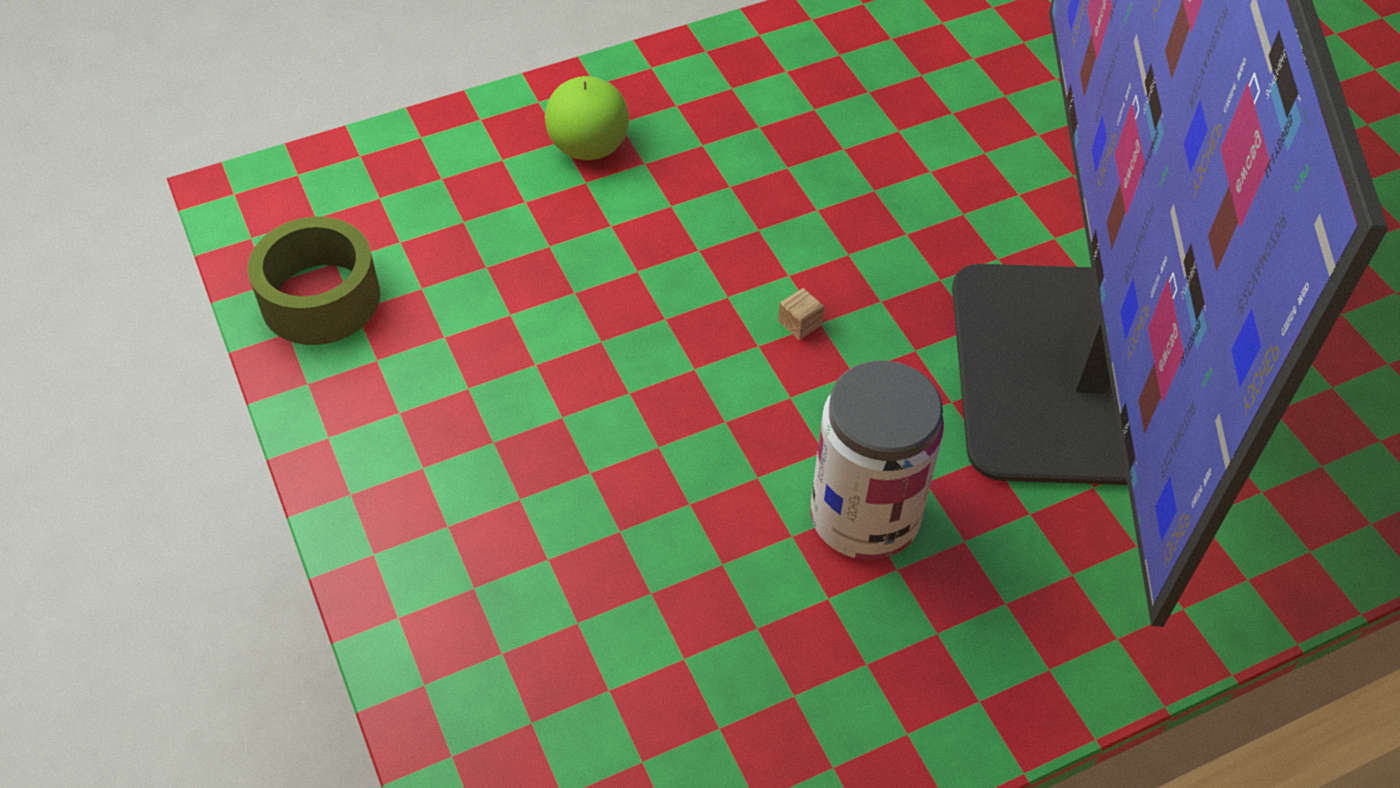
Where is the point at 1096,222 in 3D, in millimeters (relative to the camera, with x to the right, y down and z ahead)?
(296, -128, 1106)

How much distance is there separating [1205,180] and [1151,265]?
10.9 centimetres

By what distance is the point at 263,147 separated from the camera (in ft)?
7.26

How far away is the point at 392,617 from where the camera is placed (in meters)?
1.08

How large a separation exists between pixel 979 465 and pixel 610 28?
56.50 inches

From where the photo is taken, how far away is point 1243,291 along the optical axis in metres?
0.79

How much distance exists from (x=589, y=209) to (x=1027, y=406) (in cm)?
42.4

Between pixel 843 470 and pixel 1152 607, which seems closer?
pixel 1152 607

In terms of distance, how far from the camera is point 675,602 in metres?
1.09

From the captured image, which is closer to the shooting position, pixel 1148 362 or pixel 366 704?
pixel 1148 362

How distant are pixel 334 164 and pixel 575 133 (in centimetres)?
22.8

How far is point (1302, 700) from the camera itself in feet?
5.58

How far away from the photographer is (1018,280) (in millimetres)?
1265

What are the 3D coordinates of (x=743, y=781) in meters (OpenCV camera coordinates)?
(0.030, 0.264, 1.007)

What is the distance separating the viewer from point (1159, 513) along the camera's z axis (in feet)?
3.04

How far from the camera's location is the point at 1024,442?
1165 mm
